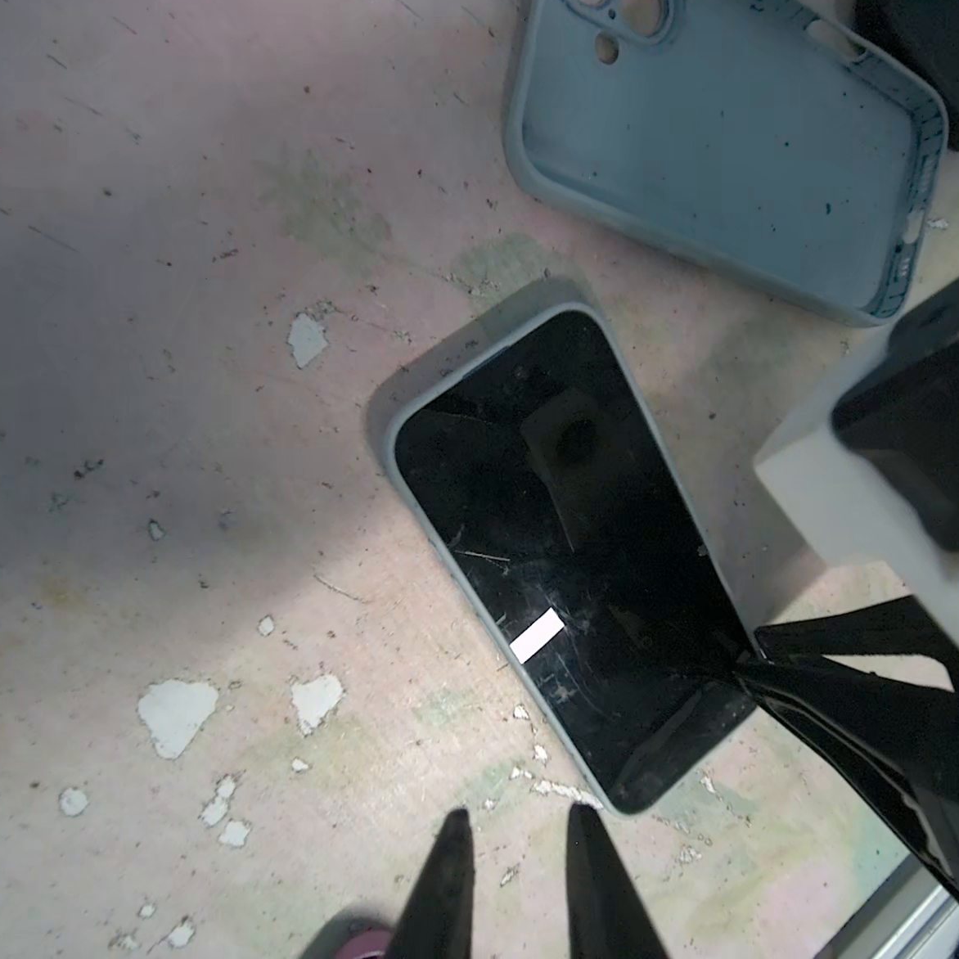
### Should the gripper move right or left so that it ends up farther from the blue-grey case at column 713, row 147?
left

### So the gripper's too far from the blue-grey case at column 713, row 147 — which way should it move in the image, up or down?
up

